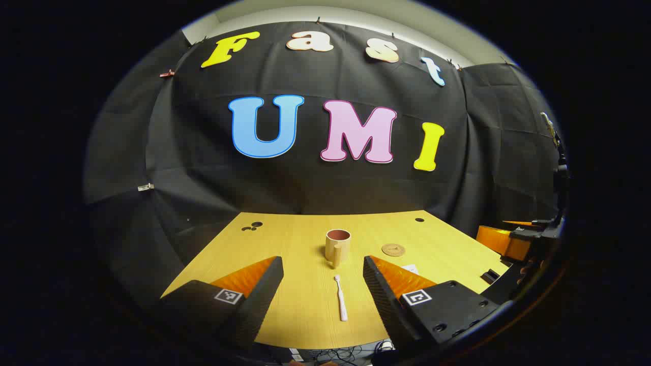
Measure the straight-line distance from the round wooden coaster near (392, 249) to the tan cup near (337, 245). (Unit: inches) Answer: ~9.2 in.
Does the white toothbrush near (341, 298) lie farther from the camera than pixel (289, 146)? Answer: Nope.
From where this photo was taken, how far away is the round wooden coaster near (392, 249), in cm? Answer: ~50.5 cm.
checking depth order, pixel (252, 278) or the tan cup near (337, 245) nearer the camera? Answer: Pixel (252, 278).
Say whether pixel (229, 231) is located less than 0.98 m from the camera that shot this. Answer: Yep.
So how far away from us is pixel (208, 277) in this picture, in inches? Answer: ~11.4 in.
